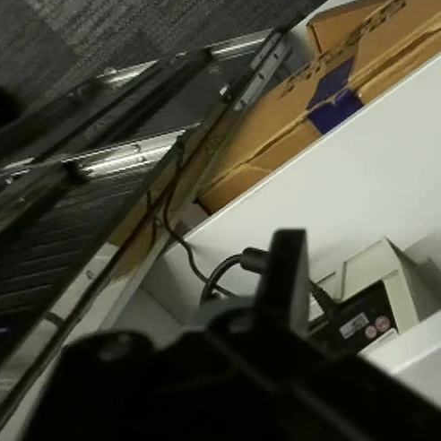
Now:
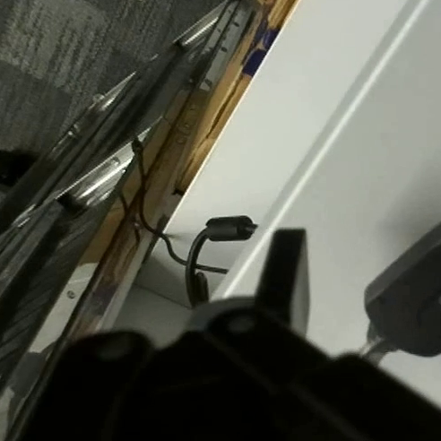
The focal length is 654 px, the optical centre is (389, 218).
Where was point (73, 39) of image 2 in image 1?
[103, 7]
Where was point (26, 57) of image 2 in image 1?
[49, 6]
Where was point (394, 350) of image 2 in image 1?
out of view
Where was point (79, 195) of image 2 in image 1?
[85, 167]
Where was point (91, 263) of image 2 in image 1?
[114, 246]
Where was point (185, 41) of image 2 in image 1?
[214, 51]
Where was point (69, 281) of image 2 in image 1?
[92, 257]
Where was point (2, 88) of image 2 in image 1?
[12, 24]
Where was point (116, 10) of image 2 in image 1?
out of view
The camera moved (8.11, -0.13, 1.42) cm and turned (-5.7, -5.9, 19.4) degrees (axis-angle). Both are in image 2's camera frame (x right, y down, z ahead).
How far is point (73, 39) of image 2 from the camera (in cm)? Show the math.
In image 1: (103, 7)
Lens distortion: small
Without the rotation = (103, 7) rotated by (5.7, 5.9, -19.4) degrees = (109, 41)
Disparity in x = 109 - 73 = 36 px
Pixels from centre = 109 - 389 = -280 px
Depth = (focal length * move right - pixels from centre * move ahead) / disparity = (654 * 8.11 - (-280) * 1.42) / 36 = (5303.94 - (-397.6)) / 36 = 5701.54 / 36 = 158.4 cm
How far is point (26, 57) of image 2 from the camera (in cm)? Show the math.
In image 1: (49, 6)
Lens distortion: small
Without the rotation = (49, 6) rotated by (5.7, 5.9, -19.4) degrees = (62, 59)
Disparity in x = 62 - 26 = 36 px
Pixels from centre = 62 - 389 = -327 px
Depth = (focal length * move right - pixels from centre * move ahead) / disparity = (654 * 8.11 - (-327) * 1.42) / 36 = (5303.94 - (-464.34)) / 36 = 5768.28 / 36 = 160.2 cm
